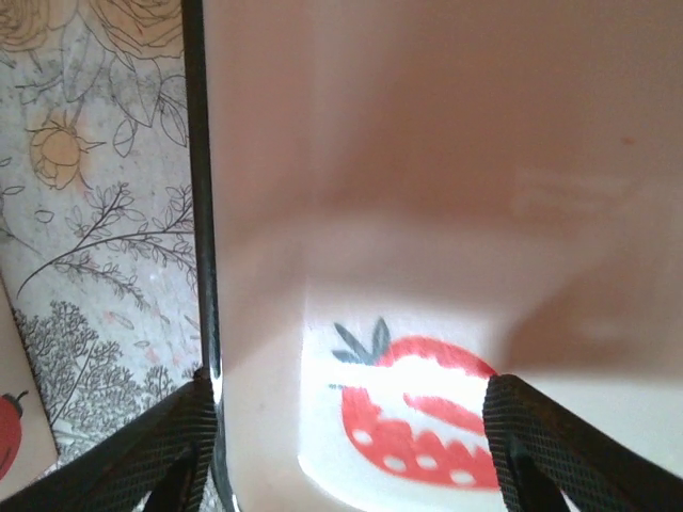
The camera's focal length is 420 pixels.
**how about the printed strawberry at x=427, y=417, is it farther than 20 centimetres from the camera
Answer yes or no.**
No.

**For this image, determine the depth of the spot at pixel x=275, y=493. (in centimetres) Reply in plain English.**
The spot at pixel x=275, y=493 lies at roughly 12.8 centimetres from the camera.

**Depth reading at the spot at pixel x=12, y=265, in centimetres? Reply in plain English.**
The camera sees the spot at pixel x=12, y=265 at a depth of 13.5 centimetres.

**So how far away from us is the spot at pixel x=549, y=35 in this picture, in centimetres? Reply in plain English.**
From the look of it, the spot at pixel x=549, y=35 is 8.0 centimetres from the camera.

